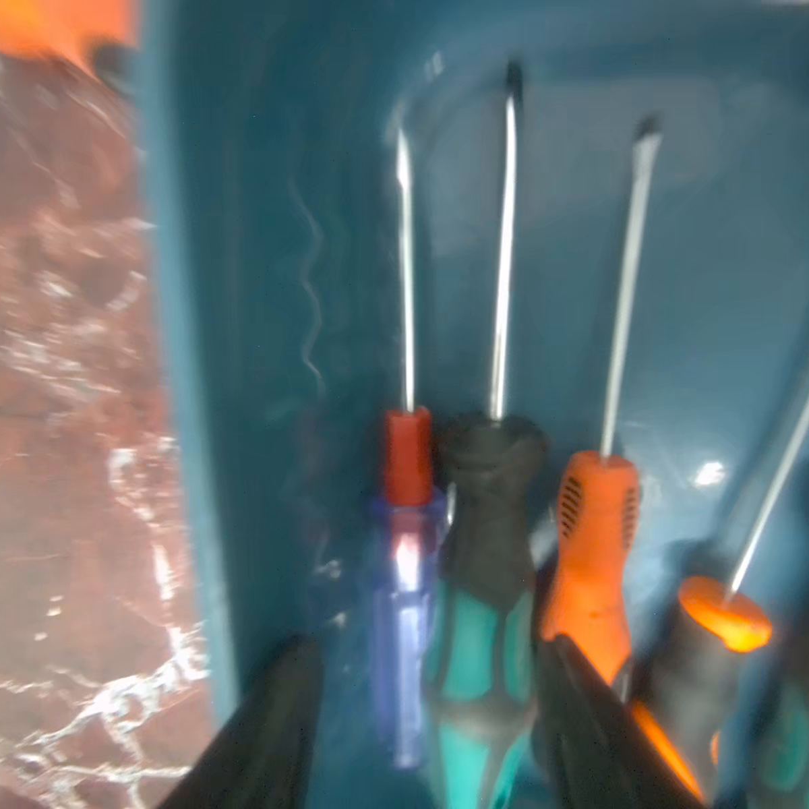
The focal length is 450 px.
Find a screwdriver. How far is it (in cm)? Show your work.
Position in the image: (480, 700)
Edge pixels: (442, 434), (545, 439)
Span in the image = √((545 - 442)² + (439 - 434)²) = 103 px
Actual span ≈ 2.5 cm
Distance = focal length × actual span / span in the image = 450 × 2.5 / 103 = 10.9 cm
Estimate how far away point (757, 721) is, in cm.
12.9
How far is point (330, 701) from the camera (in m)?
0.11
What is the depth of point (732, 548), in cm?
12.1
